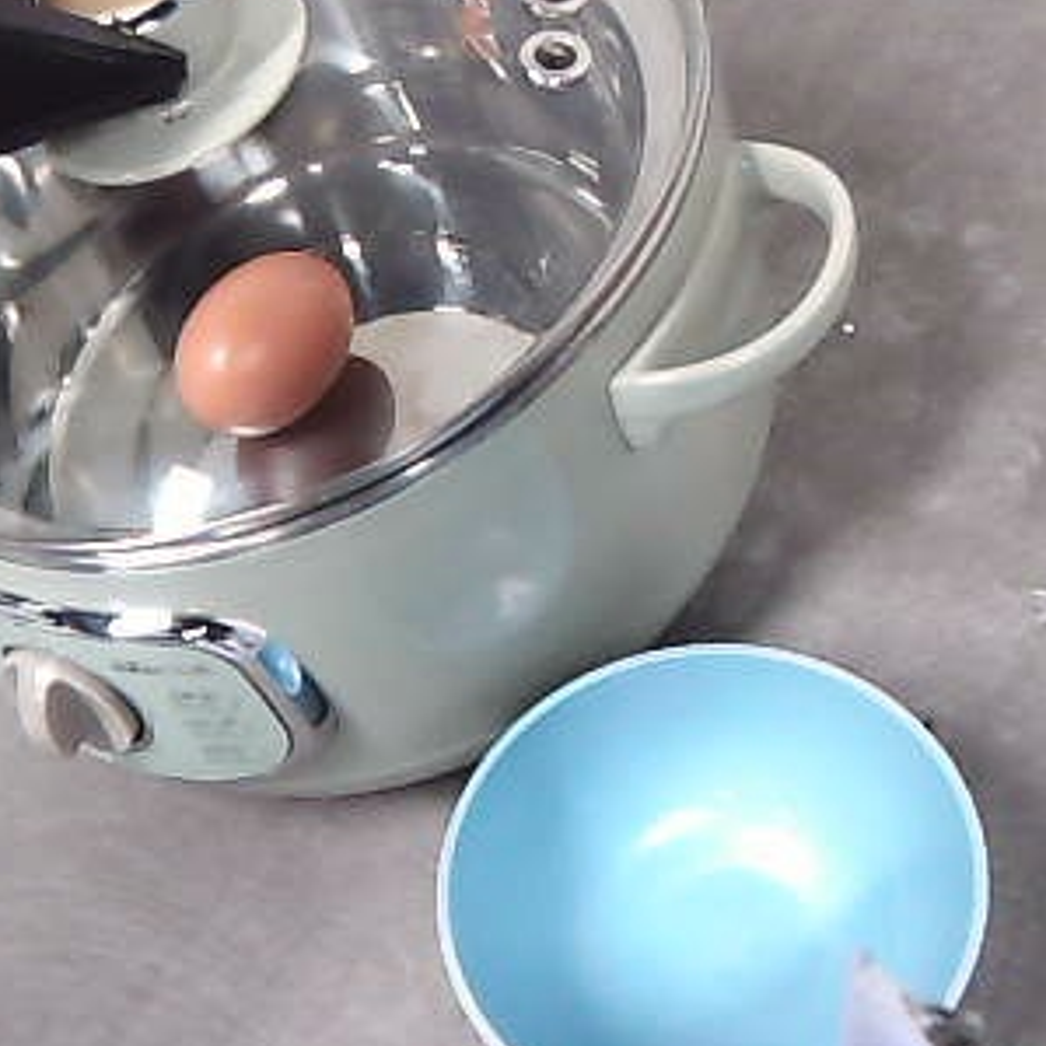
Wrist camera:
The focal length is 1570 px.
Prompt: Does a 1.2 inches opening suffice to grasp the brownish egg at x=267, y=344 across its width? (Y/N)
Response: N

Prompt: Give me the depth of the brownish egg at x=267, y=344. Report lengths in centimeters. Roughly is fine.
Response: About 43 centimeters.

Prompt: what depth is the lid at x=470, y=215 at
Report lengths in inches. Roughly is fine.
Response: The depth is 19 inches.

